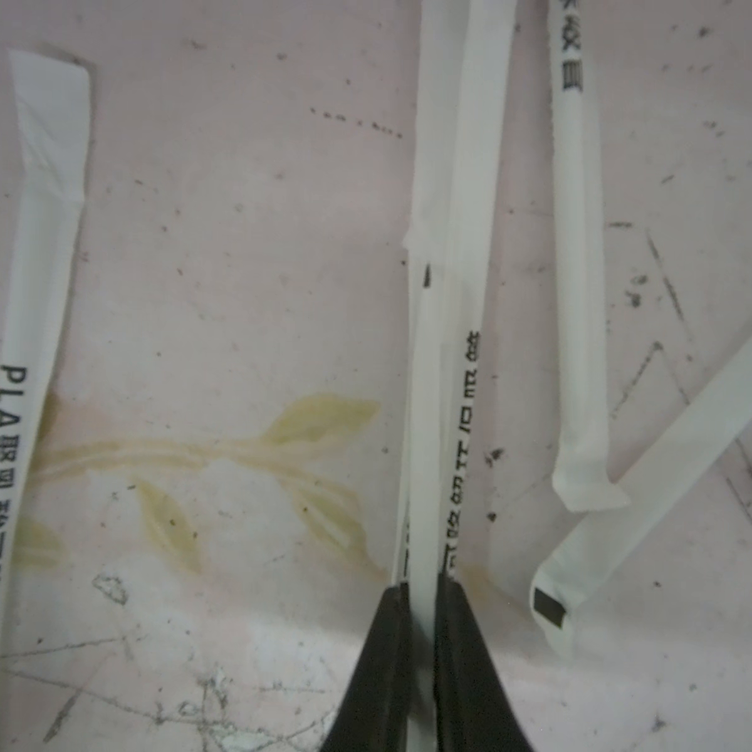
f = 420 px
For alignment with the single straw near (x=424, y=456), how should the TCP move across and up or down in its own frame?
0.1 centimeters to the right; 2.8 centimeters up
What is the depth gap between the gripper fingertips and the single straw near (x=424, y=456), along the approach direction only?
1.6 centimeters
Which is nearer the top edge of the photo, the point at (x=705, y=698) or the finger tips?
the finger tips
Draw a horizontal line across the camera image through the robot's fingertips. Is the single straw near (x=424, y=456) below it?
no
